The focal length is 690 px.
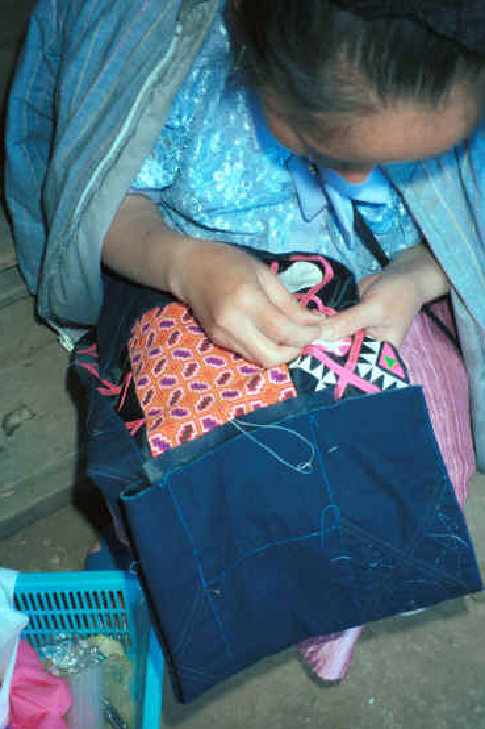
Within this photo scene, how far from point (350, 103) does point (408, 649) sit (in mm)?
958

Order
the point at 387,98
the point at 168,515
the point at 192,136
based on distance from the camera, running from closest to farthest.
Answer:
the point at 387,98 < the point at 168,515 < the point at 192,136

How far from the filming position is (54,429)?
118 cm

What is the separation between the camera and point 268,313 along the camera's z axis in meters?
0.74

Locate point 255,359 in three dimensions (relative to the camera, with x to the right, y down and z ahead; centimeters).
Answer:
(1, -1, 77)

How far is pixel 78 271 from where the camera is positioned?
96 centimetres

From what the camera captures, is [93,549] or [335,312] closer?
[335,312]

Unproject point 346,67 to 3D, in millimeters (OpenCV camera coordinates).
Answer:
(81, -230, 540)

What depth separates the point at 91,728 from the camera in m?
0.98

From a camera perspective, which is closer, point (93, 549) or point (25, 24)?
point (93, 549)

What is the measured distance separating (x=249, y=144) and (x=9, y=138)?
0.45m

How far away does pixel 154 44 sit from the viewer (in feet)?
2.73

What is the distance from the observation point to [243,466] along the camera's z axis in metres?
0.73

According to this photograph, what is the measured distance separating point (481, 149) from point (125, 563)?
0.78 metres

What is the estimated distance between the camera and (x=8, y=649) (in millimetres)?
883

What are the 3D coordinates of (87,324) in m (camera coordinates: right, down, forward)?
(-0.25, -0.06, 1.12)

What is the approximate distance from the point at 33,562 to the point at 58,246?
0.63 meters

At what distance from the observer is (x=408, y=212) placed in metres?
0.95

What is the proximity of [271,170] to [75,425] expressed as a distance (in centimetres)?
56

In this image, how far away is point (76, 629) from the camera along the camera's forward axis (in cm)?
102

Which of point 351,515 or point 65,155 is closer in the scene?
point 351,515

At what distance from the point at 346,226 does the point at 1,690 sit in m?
0.73

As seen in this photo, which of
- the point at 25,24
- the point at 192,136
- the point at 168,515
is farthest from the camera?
the point at 25,24
